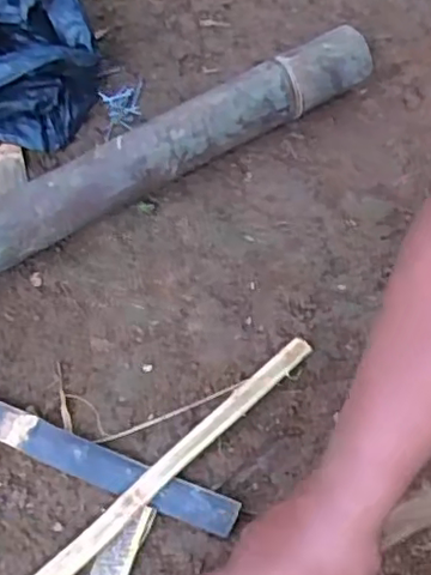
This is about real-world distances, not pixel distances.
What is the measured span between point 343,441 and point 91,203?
31.6 centimetres

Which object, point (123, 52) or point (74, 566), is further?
point (123, 52)

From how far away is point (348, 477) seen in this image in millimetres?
403

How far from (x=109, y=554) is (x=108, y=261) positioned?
0.249m

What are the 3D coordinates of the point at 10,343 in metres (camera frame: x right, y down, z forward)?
(-0.174, 0.048, 0.623)

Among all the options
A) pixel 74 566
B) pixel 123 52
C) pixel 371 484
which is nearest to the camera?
pixel 371 484

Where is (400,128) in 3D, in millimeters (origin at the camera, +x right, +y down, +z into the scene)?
(181, -154, 717)

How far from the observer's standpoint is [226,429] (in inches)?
22.46

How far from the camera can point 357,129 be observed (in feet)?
2.345

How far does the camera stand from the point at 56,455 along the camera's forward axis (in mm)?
573

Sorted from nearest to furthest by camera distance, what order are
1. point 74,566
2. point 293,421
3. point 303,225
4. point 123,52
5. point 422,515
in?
point 422,515 < point 74,566 < point 293,421 < point 303,225 < point 123,52

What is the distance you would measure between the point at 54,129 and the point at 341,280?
0.297 metres

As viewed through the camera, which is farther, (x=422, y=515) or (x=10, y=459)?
(x=10, y=459)

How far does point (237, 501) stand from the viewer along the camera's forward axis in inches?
22.10

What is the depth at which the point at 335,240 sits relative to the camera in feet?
2.162

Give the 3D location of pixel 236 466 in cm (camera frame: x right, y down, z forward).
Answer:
(1.7, 14.5, 57.8)

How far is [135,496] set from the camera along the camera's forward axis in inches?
21.43

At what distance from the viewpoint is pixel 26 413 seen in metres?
0.580

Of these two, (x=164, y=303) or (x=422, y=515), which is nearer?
(x=422, y=515)

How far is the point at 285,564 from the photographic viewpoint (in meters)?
0.419

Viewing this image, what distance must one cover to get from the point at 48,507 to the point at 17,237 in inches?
8.57

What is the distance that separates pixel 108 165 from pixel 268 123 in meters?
0.152

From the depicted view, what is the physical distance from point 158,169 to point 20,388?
21.8cm
